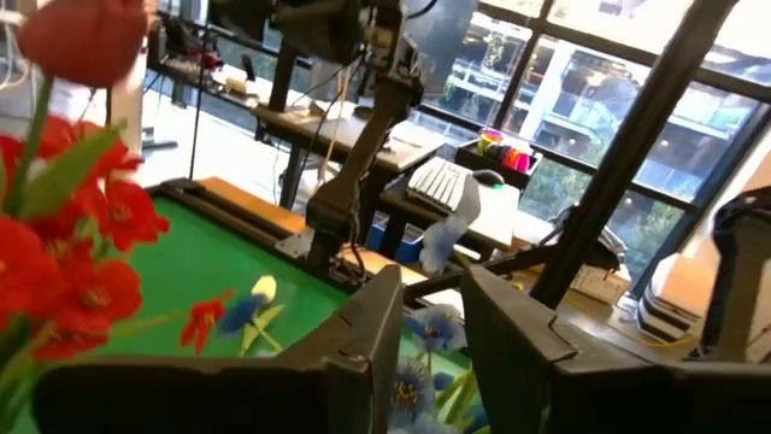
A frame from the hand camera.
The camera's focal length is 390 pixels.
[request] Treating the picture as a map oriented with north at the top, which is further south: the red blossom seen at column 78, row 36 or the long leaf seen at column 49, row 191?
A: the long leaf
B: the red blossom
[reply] A
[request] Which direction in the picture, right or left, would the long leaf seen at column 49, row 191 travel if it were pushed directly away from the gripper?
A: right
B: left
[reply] B
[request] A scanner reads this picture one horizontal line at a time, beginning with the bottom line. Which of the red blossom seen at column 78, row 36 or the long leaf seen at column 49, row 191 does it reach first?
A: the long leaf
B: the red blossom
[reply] A
